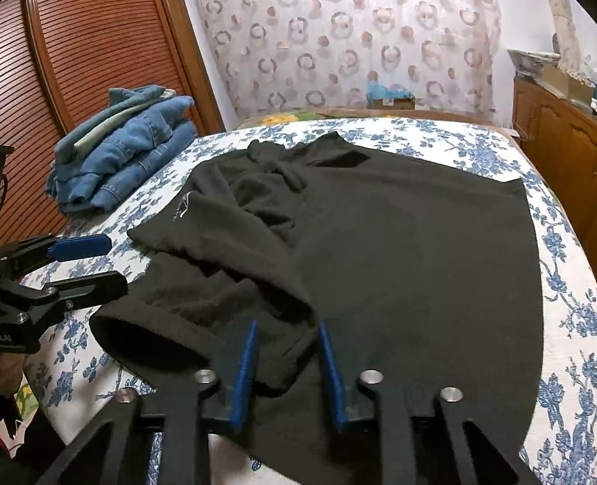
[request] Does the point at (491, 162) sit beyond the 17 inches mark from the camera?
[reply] nope
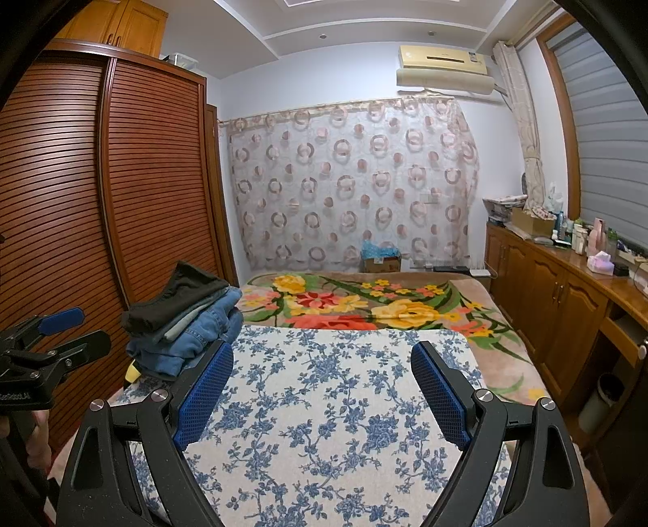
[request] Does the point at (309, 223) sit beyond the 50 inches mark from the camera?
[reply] yep
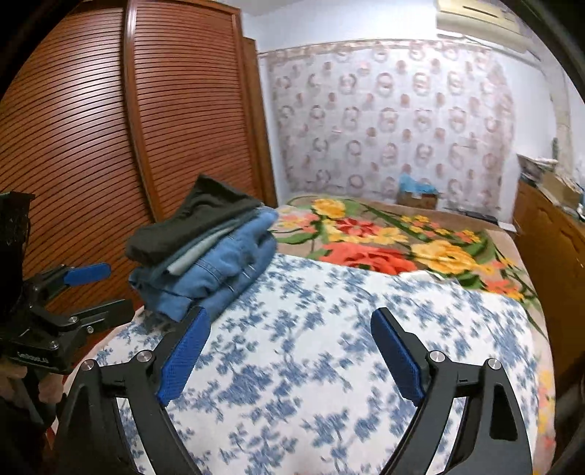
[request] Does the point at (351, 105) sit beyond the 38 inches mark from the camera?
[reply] yep
